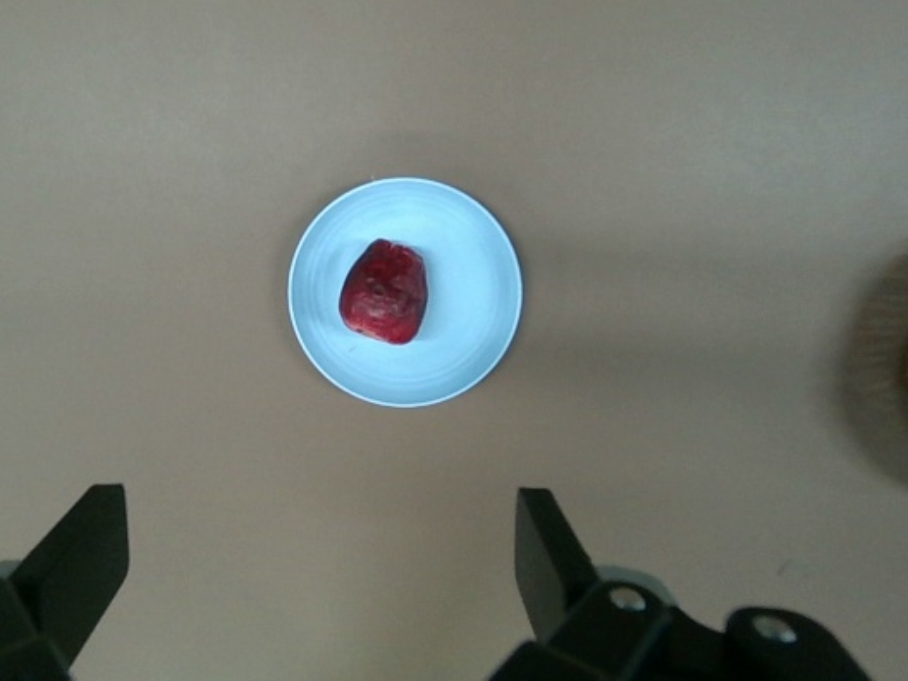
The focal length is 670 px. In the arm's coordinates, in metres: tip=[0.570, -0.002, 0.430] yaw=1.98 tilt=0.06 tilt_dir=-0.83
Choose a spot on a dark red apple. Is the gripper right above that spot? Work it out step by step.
Dark red apple: pixel (382, 301)
Spot straight below the gripper: (375, 308)
Offset right in the image ≈ 0.006 m
Offset up in the image ≈ 0.005 m
Image right, in the arm's axes = (cos(yaw), sin(yaw)) = (cos(1.98), sin(1.98)) = (-0.398, 0.917)
Image up, in the arm's axes = (-sin(yaw), cos(yaw)) = (-0.917, -0.398)
Move = offset right × image right + offset up × image up = 0.006 × (-0.398, 0.917) + 0.005 × (-0.917, -0.398) = (-0.007, 0.004) m
Target = tip + move = (0.570, -0.002) + (-0.007, 0.004) = (0.563, 0.002) m
Length of the move = √((-0.007)² + 0.004²) = 0.008 m
Lined up (within 0.02 m)? 0.008 < 0.02, so yes
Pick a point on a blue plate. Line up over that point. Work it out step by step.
Blue plate: pixel (473, 277)
Spot straight below the gripper: (375, 308)
Offset right in the image ≈ 0.083 m
Offset up in the image ≈ 0.014 m
Image right, in the arm's axes = (cos(yaw), sin(yaw)) = (cos(1.98), sin(1.98)) = (-0.398, 0.917)
Image up, in the arm's axes = (-sin(yaw), cos(yaw)) = (-0.917, -0.398)
Move = offset right × image right + offset up × image up = 0.083 × (-0.398, 0.917) + 0.014 × (-0.917, -0.398) = (-0.046, 0.071) m
Target = tip + move = (0.570, -0.002) + (-0.046, 0.071) = (0.524, 0.069) m
Length of the move = √((-0.046)² + 0.071²) = 0.085 m
Lined up before moving (within 0.02 m)? 0.085 ≥ 0.02, so no
